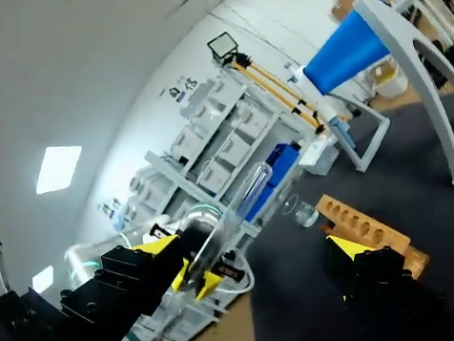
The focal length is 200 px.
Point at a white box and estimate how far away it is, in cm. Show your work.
Location: (236, 147)
Edges: (227, 160), (241, 139)
Apparent size = √((241 − 227)² + (160 − 139)²) = 25 px
Real size ≈ 23.9 cm
Distance from the camera = focal length × real size / apparent size = 200 × 23.9 / 25 = 191.2 cm
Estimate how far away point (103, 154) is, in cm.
230.2
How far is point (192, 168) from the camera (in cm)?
222.5
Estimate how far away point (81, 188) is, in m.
2.127
